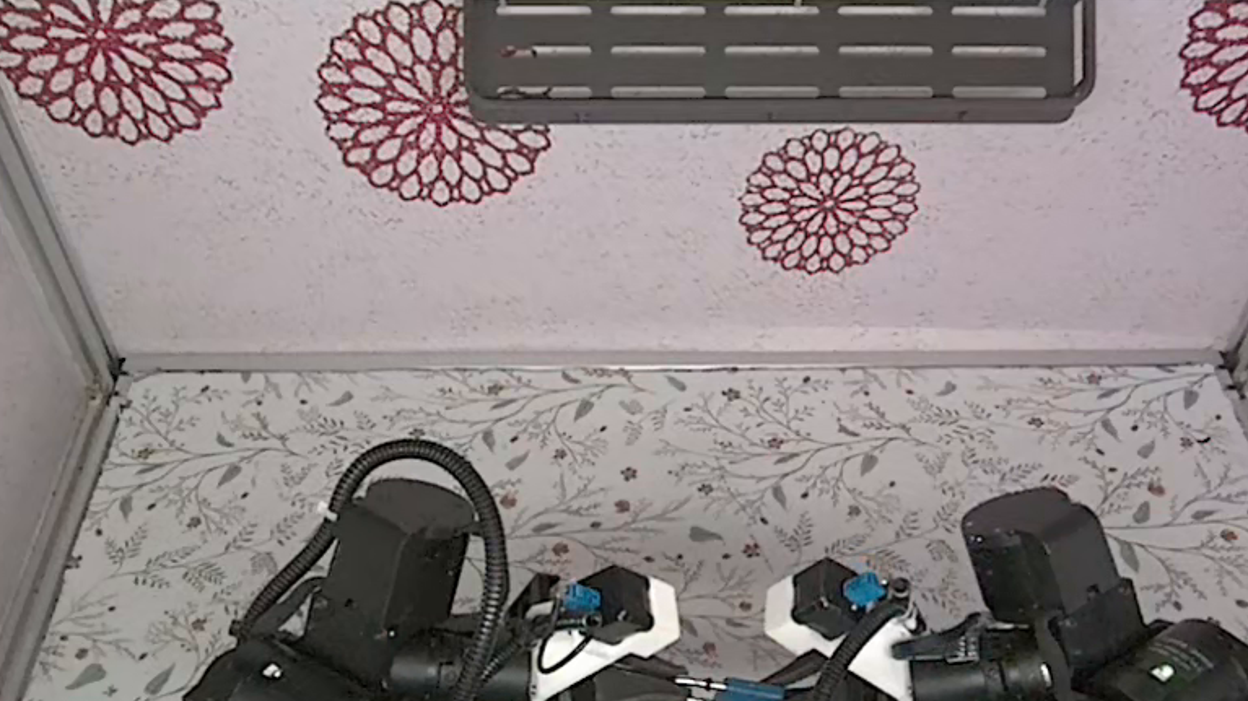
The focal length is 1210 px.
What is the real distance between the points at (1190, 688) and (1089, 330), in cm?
79.3
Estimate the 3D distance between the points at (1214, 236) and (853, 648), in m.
0.809
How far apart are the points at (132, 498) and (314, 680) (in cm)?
64.8
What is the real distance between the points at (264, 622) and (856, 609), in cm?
29.9
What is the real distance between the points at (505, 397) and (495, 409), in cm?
1.6
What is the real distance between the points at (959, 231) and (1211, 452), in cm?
32.4
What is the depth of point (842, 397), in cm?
121.3
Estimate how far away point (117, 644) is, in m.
1.027
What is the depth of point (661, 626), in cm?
60.8
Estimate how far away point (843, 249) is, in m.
1.190
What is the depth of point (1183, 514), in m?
1.119
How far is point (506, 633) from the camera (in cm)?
65.7
